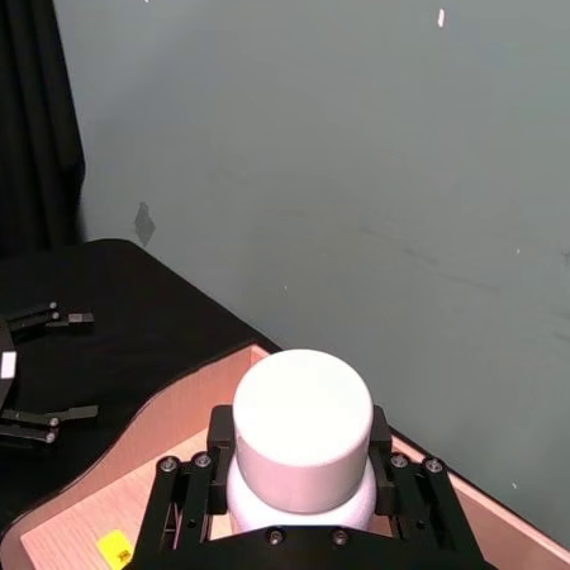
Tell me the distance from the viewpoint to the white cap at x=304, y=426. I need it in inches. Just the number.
4.7
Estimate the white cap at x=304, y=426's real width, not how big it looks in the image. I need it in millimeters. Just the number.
32
